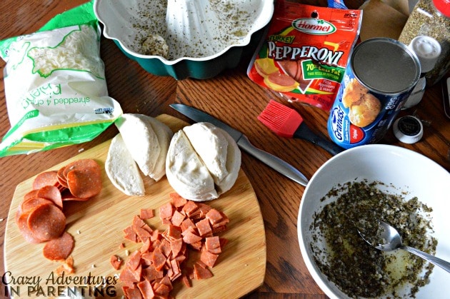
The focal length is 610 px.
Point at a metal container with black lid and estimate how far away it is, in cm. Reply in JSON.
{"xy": [372, 90], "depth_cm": 59.6}
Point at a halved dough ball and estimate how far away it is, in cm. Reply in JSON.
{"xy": [202, 162], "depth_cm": 66.8}
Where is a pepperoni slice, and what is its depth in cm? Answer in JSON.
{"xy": [46, 222], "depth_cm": 67.1}
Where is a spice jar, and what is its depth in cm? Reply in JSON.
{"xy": [426, 65], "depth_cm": 64.3}
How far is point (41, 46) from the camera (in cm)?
72.3
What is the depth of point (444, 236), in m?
0.647
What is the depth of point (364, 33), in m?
0.753
